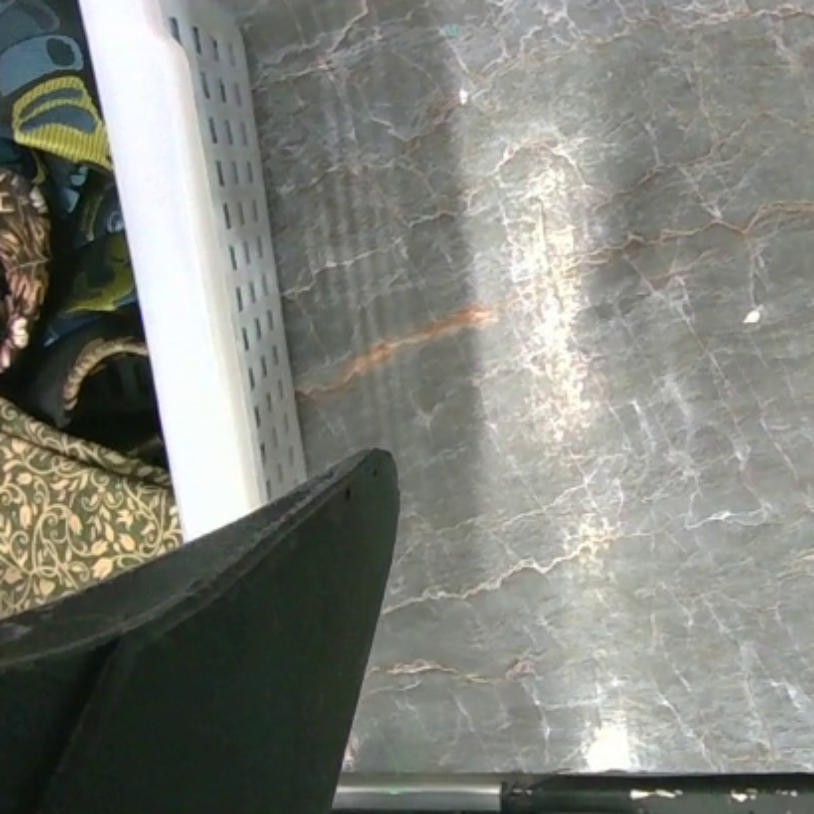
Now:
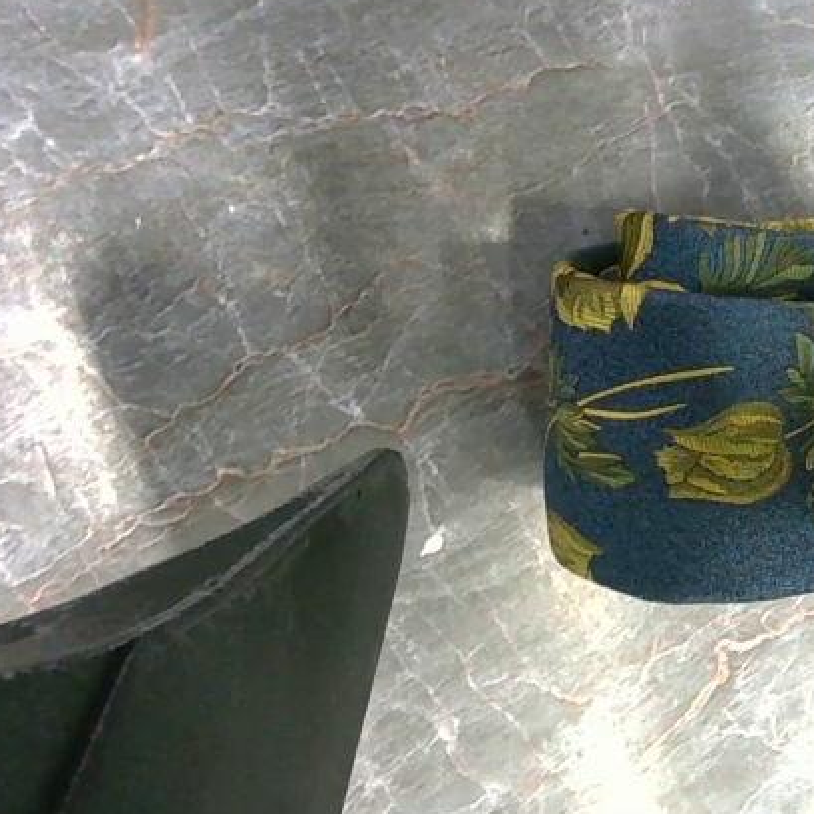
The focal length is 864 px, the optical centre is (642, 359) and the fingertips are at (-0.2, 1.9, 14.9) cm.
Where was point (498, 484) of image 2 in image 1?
[805, 284]
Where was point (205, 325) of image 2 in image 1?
[636, 142]
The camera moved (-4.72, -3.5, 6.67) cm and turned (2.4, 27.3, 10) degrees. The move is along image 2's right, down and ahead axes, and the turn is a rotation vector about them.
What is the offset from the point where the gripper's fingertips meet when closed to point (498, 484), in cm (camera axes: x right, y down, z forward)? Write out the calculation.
In image 1: (805, 284)
Lens distortion: small
Corrected for the turn = (805, 284) rotated by (-2.4, -27.3, -10) degrees = (373, 329)
Parallax in y = 329 - 484 = -155 px
Pixels from centre = 329 - 359 = -30 px
Depth = (focal length * move down - pixels from centre * move ahead) / parallax = (864 * (-3.5) - (-30) * 6.67) / (-155) = (-3024 - (-200.1)) / (-155) = -2823.9 / (-155) = 18.2 cm
Right of the camera = (x - centre x) * depth / focal length = (498 - 642) * 18.2 / 864 = -3.0 cm
Down from the camera = (y - centre y) * depth / focal length = (484 - 359) * 18.2 / 864 = 2.6 cm
From the fingertips = (right, down, depth) - fingertips = (-3.0, 2.6, 18.2) - (-0.2, 1.9, 14.9) = (-2.8, 0.7, 3.3) cm
If I closed now, would that point be between the fingertips? no
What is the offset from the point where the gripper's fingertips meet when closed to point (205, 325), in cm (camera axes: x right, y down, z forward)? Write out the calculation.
In image 1: (636, 142)
Lens distortion: small
Corrected for the turn = (636, 142) rotated by (-2.4, -27.3, -10) degrees = (151, 198)
Parallax in y = 198 - 325 = -127 px
Pixels from centre = 198 - 359 = -161 px
Depth = (focal length * move down - pixels from centre * move ahead) / parallax = (864 * (-3.5) - (-161) * 6.67) / (-127) = (-3024 - (-1073.87)) / (-127) = -1950.13 / (-127) = 15.4 cm
Right of the camera = (x - centre x) * depth / focal length = (205 - 642) * 15.4 / 864 = -7.8 cm
Down from the camera = (y - centre y) * depth / focal length = (325 - 359) * 15.4 / 864 = -0.6 cm
From the fingertips = (right, down, depth) - fingertips = (-7.8, -0.6, 15.4) - (-0.2, 1.9, 14.9) = (-7.6, -2.5, 0.5) cm
If I closed now, would that point be between the fingertips? no
